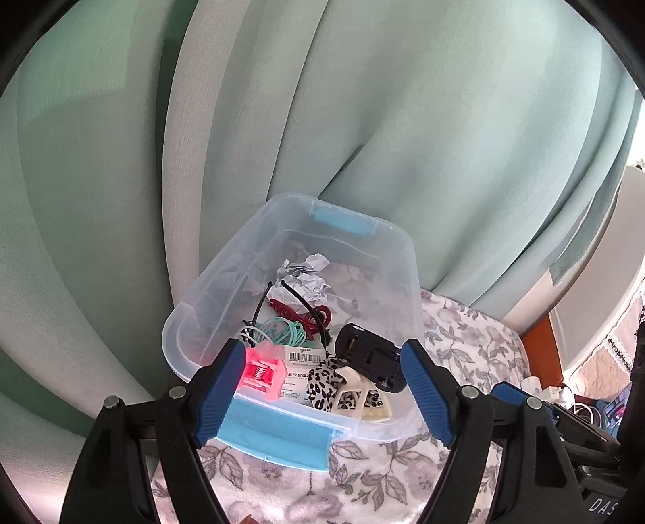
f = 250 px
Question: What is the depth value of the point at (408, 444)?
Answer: About 26.7 cm.

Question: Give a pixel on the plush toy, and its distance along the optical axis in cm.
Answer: I can't spot any plush toy.

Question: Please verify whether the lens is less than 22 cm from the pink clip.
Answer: Yes

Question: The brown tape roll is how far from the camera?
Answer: I can't tell, because I don't see any brown tape roll.

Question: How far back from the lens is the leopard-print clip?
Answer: That's 19.6 cm.

